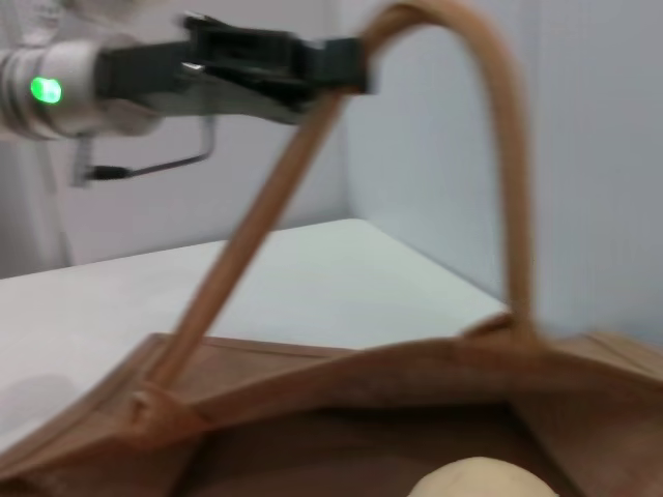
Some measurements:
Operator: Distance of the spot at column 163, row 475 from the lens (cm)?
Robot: The camera is 38.9 cm from the spot at column 163, row 475.
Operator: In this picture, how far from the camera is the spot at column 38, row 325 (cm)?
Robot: Depth: 63.0 cm.
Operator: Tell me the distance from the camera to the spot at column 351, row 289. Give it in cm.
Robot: Its depth is about 67.4 cm.
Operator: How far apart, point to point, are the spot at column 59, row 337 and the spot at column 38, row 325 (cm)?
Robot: They're about 4.1 cm apart.
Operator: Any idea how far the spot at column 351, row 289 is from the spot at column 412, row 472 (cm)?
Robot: Straight line: 30.7 cm.
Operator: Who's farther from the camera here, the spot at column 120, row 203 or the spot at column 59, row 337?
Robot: The spot at column 120, row 203 is more distant.
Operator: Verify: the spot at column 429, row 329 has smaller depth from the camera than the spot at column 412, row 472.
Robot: no
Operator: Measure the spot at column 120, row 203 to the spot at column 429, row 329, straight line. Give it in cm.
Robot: Around 45.3 cm.
